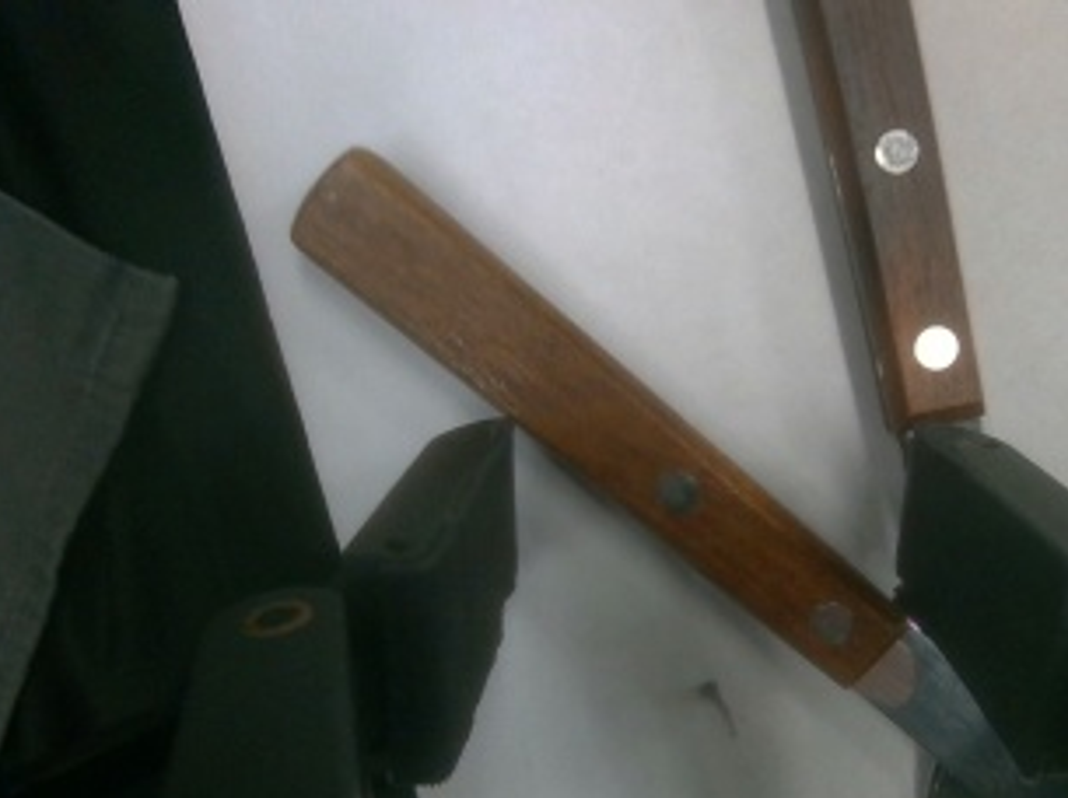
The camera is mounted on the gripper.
Q1. Please tell me how long the slanted handle is. Roughly is fine.
A1. It's about 101 millimeters long.

Q2. Can you measure the slanted handle at x=597, y=411 to the dark sleeve at x=22, y=456? Roughly is fine.
A2. 134 millimeters

Q3. Is the breadth of the slanted handle smaller than 40 millimeters? Yes or no?
A3. Yes.

